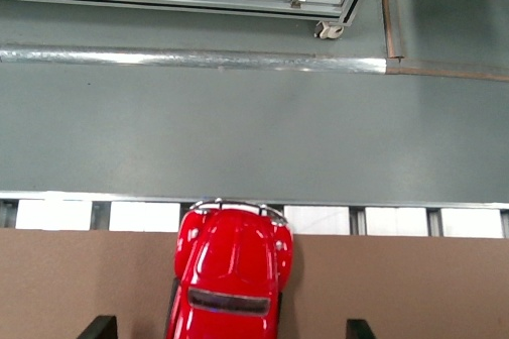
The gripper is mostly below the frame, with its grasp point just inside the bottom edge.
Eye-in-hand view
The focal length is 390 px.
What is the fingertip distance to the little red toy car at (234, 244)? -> The gap from the gripper tips to the little red toy car is around 39 millimetres.
